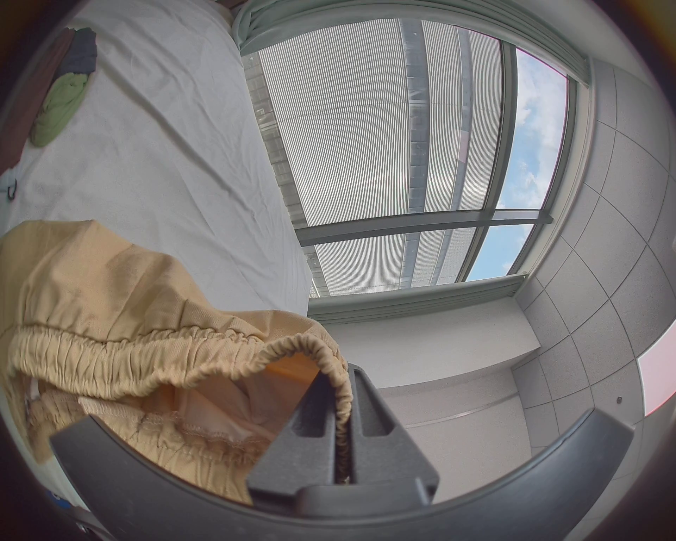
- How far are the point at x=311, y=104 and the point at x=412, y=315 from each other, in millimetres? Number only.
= 2123
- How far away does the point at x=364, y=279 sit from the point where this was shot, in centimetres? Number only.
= 175.0
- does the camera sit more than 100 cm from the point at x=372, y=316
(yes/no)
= Yes
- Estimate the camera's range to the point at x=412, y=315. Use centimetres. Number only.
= 196.6
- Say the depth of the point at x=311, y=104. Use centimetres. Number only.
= 79.8
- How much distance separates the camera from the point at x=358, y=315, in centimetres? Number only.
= 194.7
